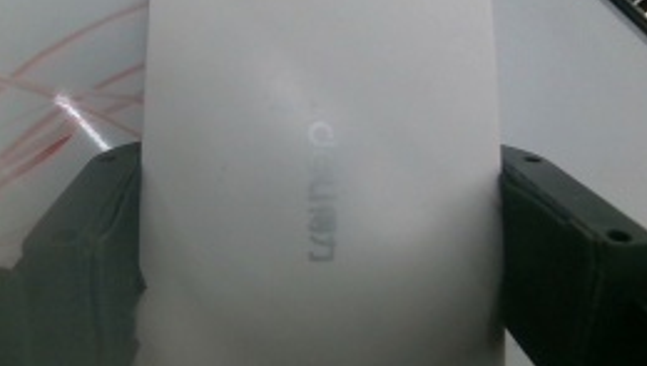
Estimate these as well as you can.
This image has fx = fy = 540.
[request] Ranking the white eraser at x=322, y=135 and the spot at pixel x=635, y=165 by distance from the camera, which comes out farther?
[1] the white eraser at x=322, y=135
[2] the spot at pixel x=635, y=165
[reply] 2
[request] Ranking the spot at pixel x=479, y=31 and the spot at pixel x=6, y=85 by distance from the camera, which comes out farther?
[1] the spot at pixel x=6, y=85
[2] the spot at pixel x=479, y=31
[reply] 1
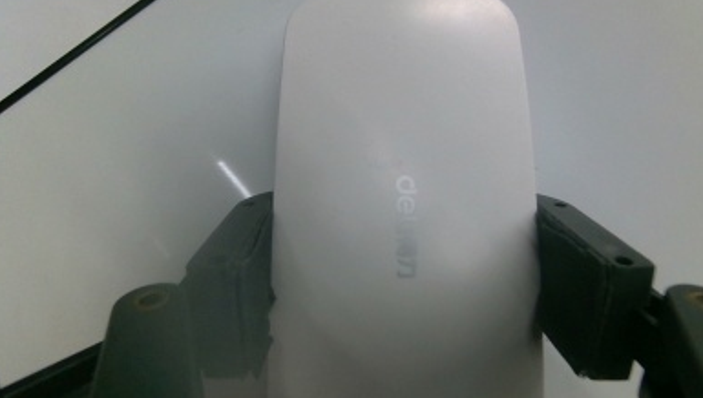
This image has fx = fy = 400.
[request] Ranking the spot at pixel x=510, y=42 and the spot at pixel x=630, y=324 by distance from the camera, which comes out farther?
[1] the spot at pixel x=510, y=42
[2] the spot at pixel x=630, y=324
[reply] 1
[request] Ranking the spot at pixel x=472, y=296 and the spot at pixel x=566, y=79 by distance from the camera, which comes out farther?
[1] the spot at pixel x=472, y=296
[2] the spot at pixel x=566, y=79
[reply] 2
